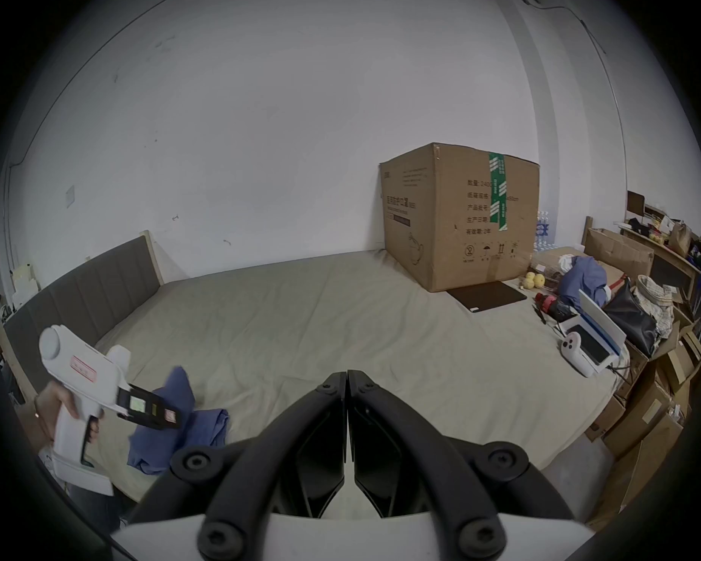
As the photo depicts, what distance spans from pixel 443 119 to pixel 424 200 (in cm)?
78.8

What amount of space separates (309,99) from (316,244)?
2.673 feet

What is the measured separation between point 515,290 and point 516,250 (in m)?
0.171

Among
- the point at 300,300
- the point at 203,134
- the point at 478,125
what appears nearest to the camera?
the point at 300,300

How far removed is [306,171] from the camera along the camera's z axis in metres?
1.022

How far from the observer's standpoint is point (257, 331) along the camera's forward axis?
1.892 ft

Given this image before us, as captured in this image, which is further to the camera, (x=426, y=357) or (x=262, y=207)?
(x=262, y=207)

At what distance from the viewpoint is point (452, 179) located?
1.856ft

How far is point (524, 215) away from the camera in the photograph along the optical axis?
63.5 cm

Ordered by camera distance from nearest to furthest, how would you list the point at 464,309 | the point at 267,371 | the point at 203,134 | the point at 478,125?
1. the point at 267,371
2. the point at 464,309
3. the point at 203,134
4. the point at 478,125

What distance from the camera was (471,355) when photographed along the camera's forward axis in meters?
0.425

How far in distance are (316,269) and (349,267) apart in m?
0.156

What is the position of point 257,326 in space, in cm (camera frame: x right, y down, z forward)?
(-28.0, 13.7, 60.0)

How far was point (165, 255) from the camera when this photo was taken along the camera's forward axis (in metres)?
1.057

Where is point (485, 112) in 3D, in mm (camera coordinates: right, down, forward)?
(867, -1085, 919)

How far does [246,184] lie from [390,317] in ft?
3.287

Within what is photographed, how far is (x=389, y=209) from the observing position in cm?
104.2

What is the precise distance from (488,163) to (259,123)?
3.561 ft

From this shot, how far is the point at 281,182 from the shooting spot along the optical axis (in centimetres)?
102.9

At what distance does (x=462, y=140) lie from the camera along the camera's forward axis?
1.011 m

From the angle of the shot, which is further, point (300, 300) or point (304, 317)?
point (300, 300)

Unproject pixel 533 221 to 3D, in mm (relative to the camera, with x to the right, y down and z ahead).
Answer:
(747, -243, 649)
